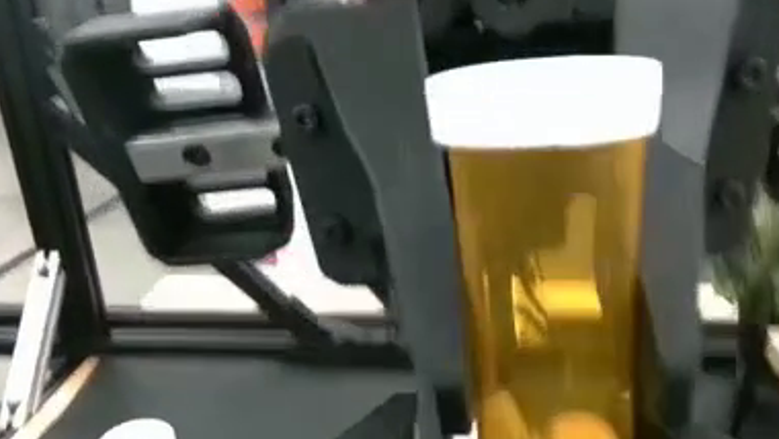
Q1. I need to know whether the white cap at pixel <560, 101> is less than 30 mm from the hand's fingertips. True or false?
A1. false

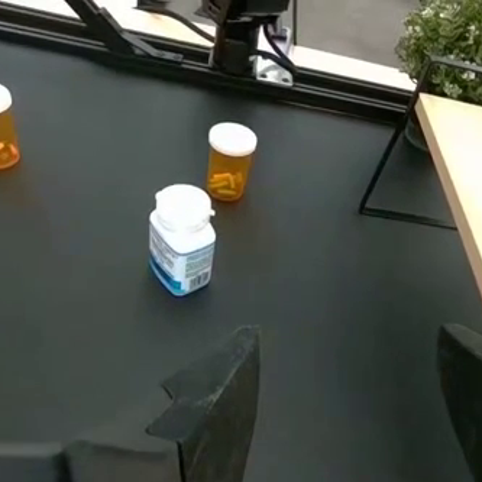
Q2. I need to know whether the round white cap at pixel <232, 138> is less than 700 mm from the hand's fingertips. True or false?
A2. true

